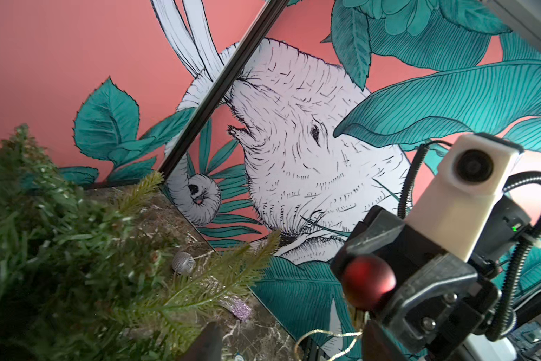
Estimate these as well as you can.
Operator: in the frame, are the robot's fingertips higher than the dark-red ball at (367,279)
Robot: No
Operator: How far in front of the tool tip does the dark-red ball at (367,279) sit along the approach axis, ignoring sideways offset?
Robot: About 20 mm
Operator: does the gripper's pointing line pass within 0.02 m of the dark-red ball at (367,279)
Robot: No
